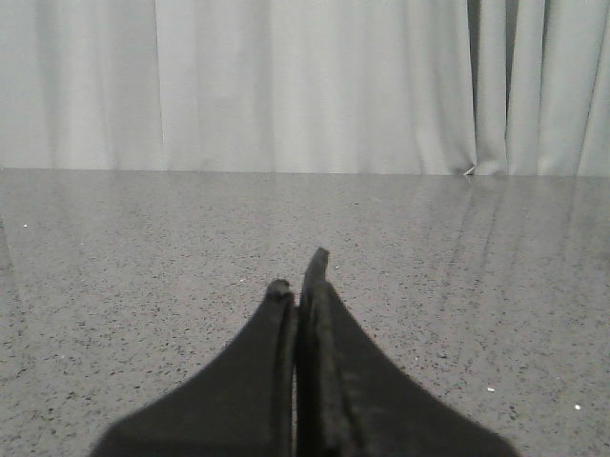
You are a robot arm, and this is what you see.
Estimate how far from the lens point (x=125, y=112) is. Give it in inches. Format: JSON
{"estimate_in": 29.7}

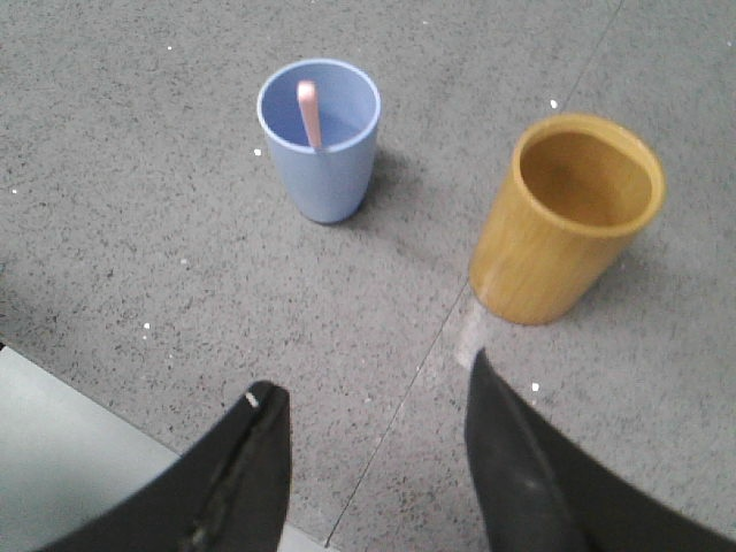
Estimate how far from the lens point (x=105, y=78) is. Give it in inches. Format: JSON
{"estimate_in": 20.1}

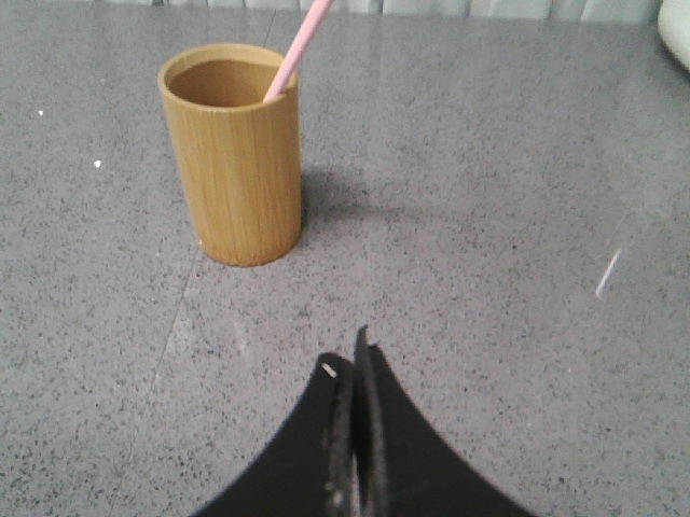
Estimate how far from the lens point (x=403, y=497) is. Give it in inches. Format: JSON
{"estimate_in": 2.5}

